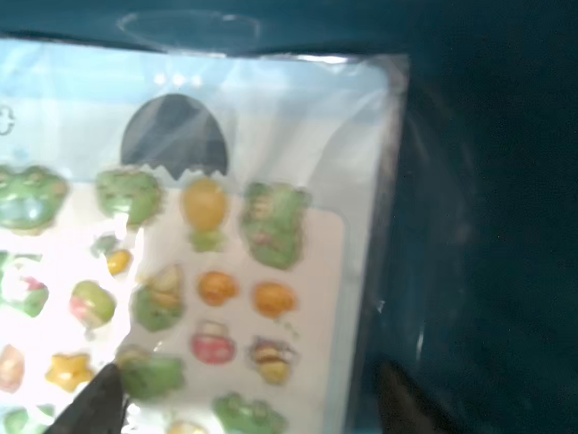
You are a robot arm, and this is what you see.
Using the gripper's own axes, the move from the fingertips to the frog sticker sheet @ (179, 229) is 0.020 meters to the left, 0.038 meters up and 0.013 meters forward.
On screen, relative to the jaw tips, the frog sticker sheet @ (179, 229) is higher.
